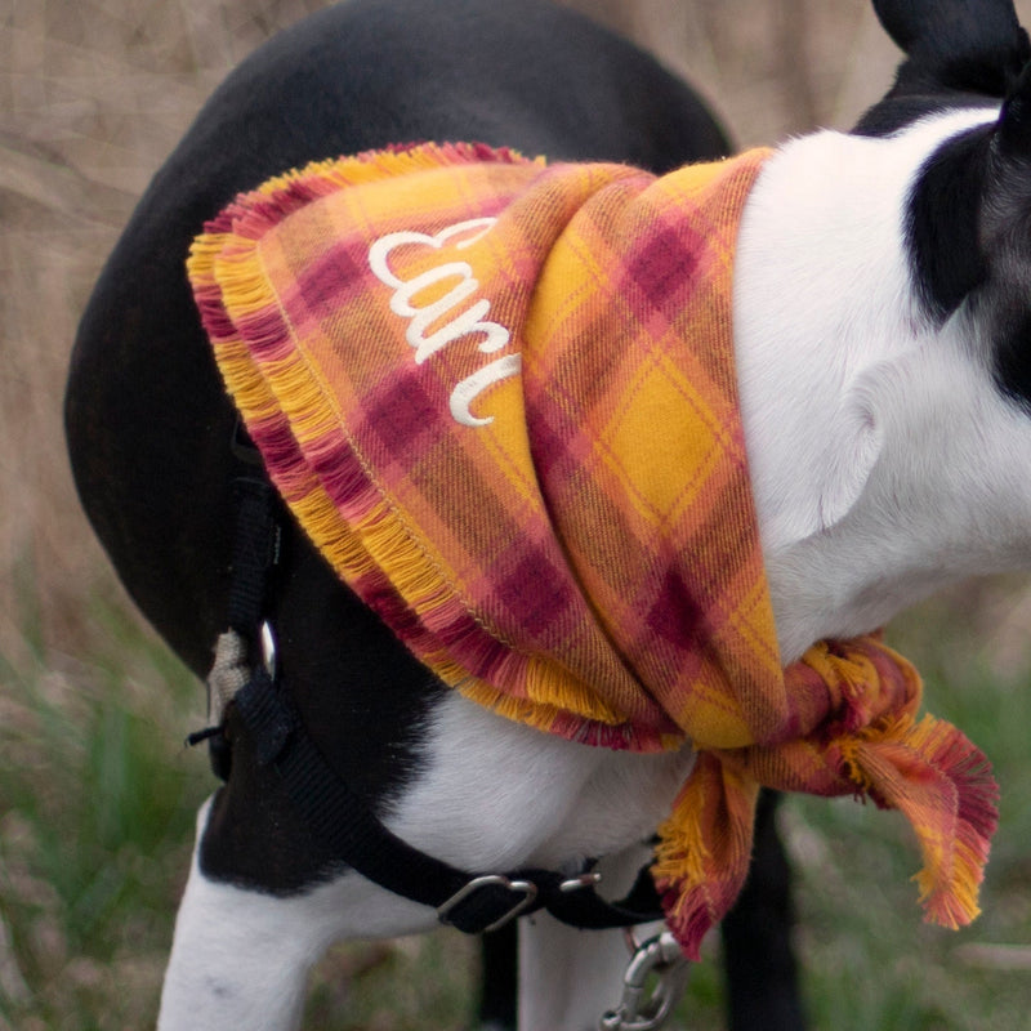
i need the depth for the embroidered name
Give it in centimetres.

About 71.7 cm

